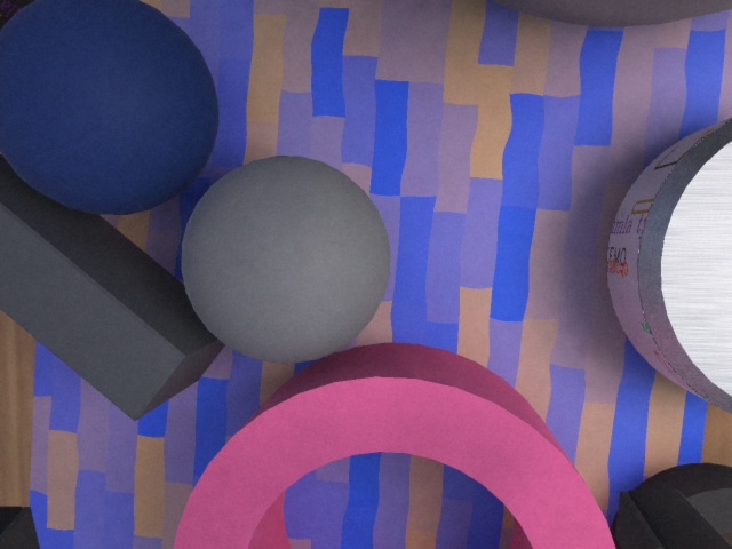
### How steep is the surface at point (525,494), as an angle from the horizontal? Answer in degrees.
0°

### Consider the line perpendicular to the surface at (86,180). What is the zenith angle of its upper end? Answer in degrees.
50°

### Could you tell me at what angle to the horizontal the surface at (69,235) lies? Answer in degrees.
90°

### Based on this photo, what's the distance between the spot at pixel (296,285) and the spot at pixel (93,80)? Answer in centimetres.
6.6 centimetres

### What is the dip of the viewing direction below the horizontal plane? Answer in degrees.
84°

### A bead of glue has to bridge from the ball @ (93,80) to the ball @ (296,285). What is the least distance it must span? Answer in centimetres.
0.8 centimetres

